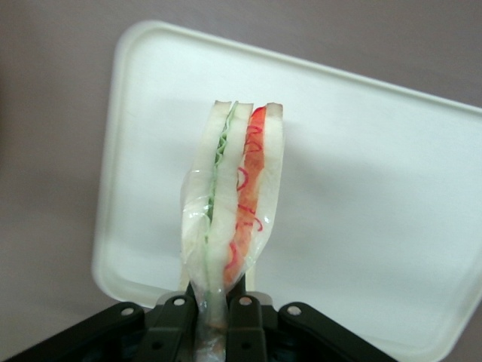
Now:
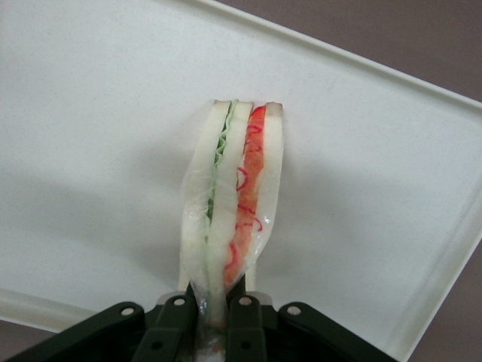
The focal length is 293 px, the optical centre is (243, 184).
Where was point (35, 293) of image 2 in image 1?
[160, 285]
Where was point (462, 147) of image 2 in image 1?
out of view
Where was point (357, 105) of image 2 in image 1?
[414, 126]
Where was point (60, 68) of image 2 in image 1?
[185, 115]
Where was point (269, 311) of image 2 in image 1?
on the gripper
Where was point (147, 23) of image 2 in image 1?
[250, 77]
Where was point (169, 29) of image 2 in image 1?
[266, 81]
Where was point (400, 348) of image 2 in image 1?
[455, 322]
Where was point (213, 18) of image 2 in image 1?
[300, 70]
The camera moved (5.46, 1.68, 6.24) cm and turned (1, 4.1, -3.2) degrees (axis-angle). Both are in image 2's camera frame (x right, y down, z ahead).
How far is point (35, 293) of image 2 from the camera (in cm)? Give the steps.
In image 1: (160, 285)
Lens distortion: small
Without the rotation = (160, 285) rotated by (-1, -4.1, 3.2) degrees = (130, 288)
Disparity in x = 130 - 35 = 95 px
Pixels from centre = 130 - 243 = -113 px
Depth = (focal length * move right - pixels from centre * move ahead) / disparity = (293 * 5.46 - (-113) * 6.24) / 95 = (1599.78 - (-705.12)) / 95 = 2304.9 / 95 = 24.3 cm
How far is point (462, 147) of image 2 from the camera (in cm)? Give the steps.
In image 1: out of view, so can't triangulate
Estimated depth ~ 20.9 cm
